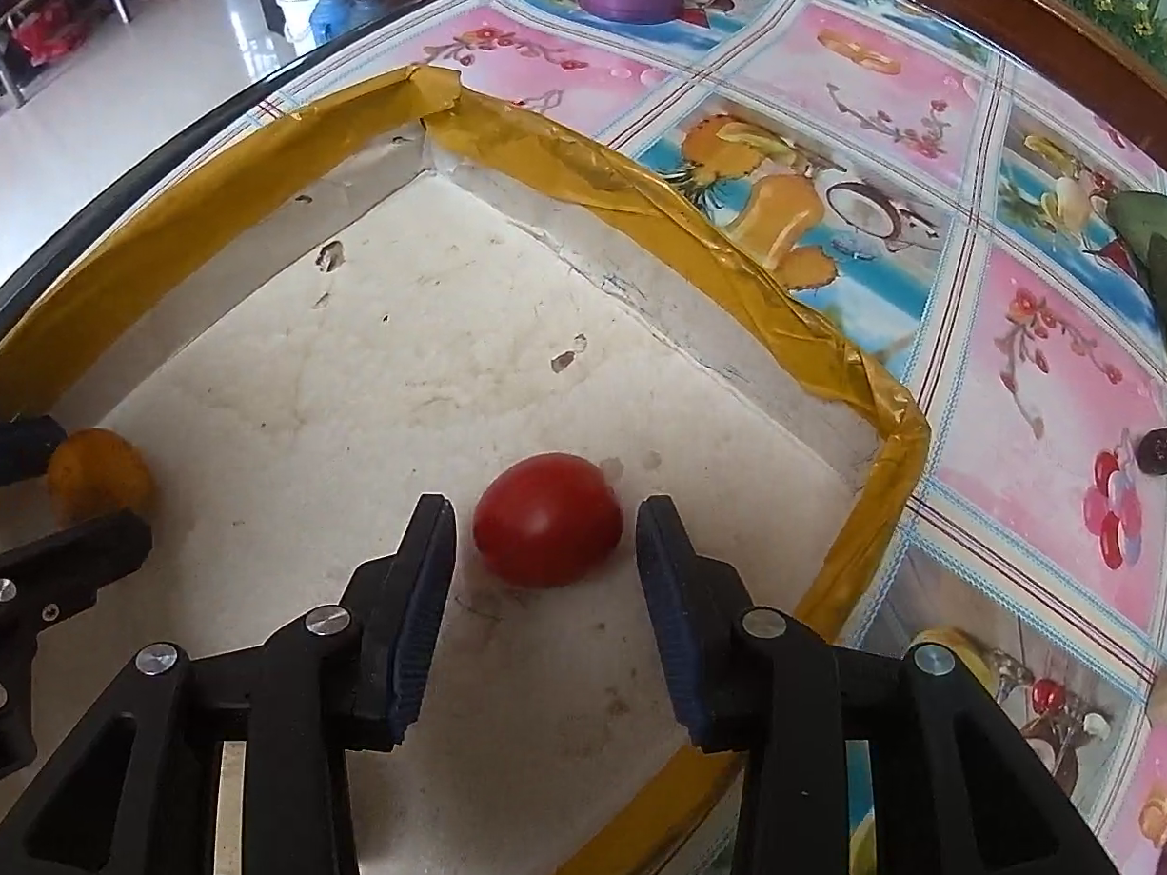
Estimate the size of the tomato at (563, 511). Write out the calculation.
Real size ≈ 3.2 cm
Edges: (484, 565), (608, 482)
Apparent size = √((608 − 484)² + (565 − 482)²) = 149 px
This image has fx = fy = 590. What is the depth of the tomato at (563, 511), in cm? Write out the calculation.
Distance from the camera = focal length × real size / apparent size = 590 × 3.2 / 149 = 12.7 cm
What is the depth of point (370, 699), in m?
0.065
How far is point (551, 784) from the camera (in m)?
0.105
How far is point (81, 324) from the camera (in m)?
0.136
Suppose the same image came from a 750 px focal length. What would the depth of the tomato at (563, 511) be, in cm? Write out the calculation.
Distance from the camera = focal length × real size / apparent size = 750 × 3.2 / 149 = 16.1 cm
